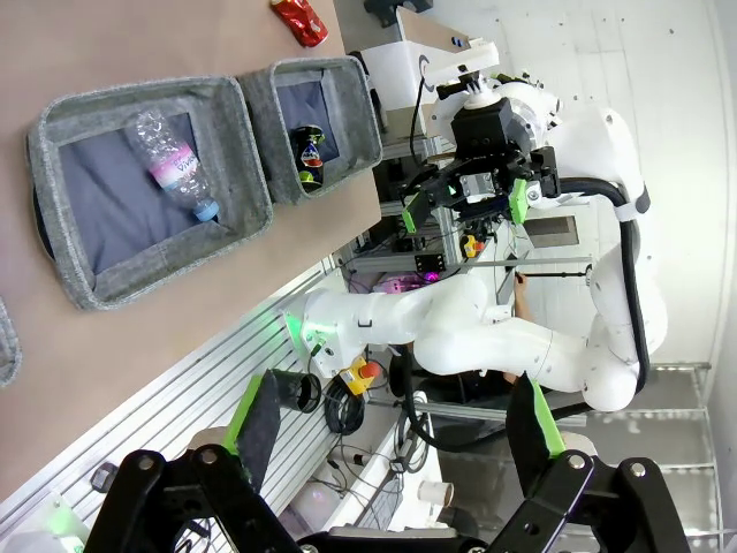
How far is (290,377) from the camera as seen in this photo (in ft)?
2.758

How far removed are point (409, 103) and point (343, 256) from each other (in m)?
0.933

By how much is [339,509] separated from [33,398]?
2.466 feet

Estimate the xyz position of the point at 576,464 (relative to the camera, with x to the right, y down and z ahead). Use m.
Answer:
(0.053, 0.047, 0.093)

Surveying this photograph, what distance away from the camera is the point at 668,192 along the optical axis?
2.596 meters

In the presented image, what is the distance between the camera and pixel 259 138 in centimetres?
60.3

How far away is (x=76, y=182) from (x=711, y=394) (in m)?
4.190

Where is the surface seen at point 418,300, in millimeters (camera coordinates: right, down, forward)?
(93, 32, 853)

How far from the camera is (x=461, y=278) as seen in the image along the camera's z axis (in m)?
0.838

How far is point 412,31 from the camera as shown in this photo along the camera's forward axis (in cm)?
161.7

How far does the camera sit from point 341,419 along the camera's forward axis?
41.49 inches

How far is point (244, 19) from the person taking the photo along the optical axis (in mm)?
590

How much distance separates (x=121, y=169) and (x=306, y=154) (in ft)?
1.075

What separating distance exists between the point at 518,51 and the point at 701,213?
190.4 cm

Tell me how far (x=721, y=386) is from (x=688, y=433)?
57.8 centimetres

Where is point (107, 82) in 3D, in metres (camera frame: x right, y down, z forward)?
(-0.330, -0.251, 0.402)

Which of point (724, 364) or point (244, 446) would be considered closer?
point (244, 446)

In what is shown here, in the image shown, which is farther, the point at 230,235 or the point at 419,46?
the point at 419,46

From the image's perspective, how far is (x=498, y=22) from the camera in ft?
8.789

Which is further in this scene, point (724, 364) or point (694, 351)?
point (694, 351)

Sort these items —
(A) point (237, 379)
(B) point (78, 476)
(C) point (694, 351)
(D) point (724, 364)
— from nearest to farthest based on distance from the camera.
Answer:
(B) point (78, 476) < (A) point (237, 379) < (D) point (724, 364) < (C) point (694, 351)

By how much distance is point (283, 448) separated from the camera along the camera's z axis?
2.935 ft

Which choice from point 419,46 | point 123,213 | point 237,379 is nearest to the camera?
point 123,213
